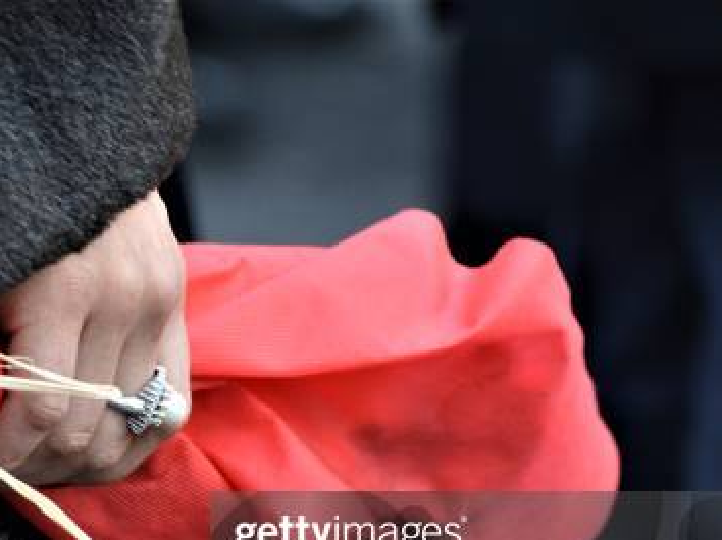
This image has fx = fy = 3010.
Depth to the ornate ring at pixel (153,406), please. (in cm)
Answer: 101.4 cm
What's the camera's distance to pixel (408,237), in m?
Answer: 1.126 m
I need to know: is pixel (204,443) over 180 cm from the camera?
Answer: no
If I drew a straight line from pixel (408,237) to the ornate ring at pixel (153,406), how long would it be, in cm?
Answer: 16.2 cm
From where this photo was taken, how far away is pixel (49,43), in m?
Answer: 0.965 m
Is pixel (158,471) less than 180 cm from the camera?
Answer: yes
